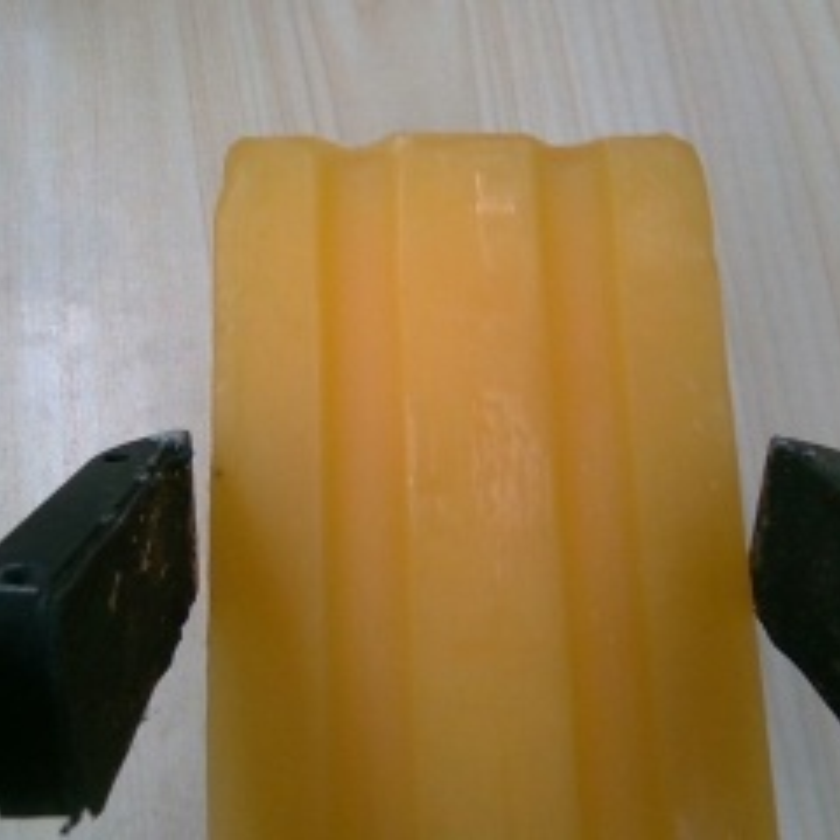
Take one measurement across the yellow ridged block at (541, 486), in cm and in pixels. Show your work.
Physical size ≈ 7.1 cm
Endpoints: (211, 486), (736, 486)
Apparent size = 736 − 211 = 525 px
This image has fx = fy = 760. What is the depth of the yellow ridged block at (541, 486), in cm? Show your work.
Depth = focal length × physical size / apparent size = 760 × 7.1 / 525 = 10.3 cm
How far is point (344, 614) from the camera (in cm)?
9.7
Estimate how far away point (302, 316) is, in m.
0.103
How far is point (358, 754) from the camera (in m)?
0.094
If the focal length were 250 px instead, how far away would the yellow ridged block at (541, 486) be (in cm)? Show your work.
Depth = focal length × physical size / apparent size = 250 × 7.1 / 525 = 3.4 cm
